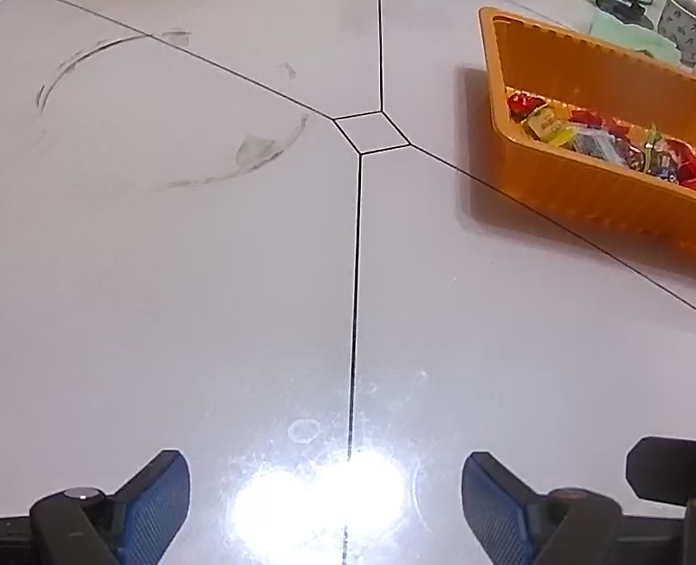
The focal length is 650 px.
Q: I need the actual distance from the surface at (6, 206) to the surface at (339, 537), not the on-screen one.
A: 294 millimetres
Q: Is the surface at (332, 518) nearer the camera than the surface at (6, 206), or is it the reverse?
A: the surface at (332, 518)
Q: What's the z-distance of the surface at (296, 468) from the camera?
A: 304 millimetres
